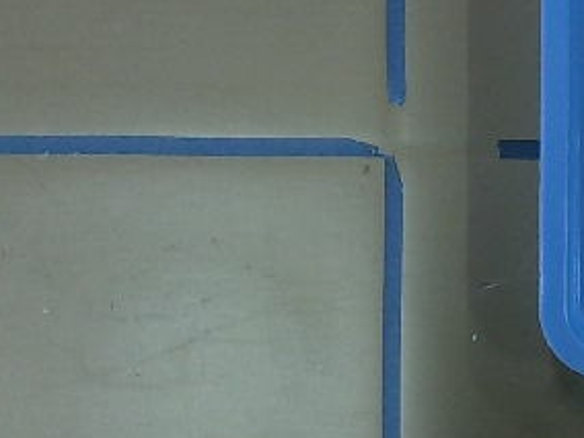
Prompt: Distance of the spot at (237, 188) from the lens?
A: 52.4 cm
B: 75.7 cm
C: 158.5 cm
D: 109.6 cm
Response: A

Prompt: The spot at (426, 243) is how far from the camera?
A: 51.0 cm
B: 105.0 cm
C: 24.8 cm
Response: A

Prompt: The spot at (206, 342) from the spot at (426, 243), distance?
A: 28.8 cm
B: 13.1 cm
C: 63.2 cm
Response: B

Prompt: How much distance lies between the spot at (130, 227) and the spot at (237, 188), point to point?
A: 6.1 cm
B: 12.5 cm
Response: A

